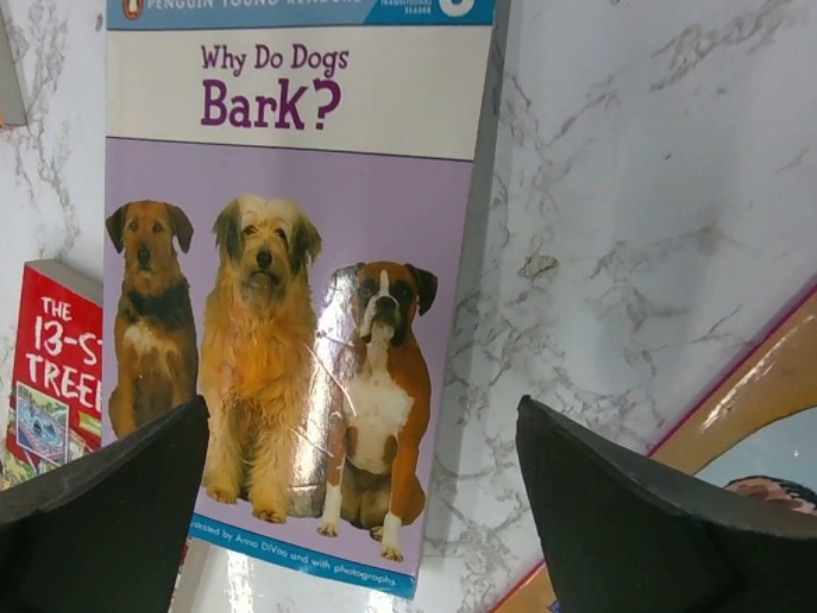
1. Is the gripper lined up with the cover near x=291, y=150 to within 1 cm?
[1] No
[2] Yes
1
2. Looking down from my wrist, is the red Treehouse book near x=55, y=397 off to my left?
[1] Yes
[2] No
1
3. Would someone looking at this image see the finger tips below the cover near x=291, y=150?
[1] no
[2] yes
2
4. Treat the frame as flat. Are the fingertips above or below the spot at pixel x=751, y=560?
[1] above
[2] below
1
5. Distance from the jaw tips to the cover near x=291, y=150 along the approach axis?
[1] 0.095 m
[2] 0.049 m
1
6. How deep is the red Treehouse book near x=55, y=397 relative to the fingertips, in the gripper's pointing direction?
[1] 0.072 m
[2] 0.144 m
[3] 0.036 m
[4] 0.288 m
1
